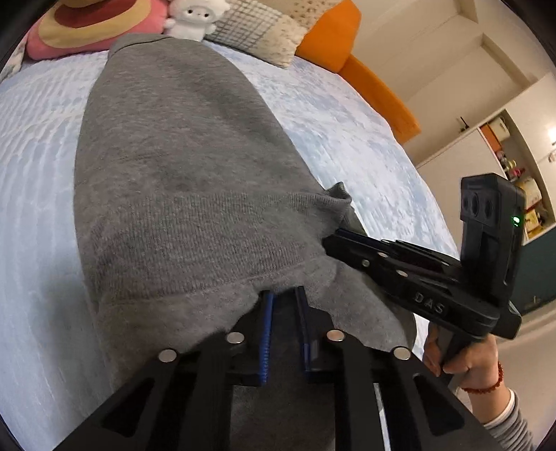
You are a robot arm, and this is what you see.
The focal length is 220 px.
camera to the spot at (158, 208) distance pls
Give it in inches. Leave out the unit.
4
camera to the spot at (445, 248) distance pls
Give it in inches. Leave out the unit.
17
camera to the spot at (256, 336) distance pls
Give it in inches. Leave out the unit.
3
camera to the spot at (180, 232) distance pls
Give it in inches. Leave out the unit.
4
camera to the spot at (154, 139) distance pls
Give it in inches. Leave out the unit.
5
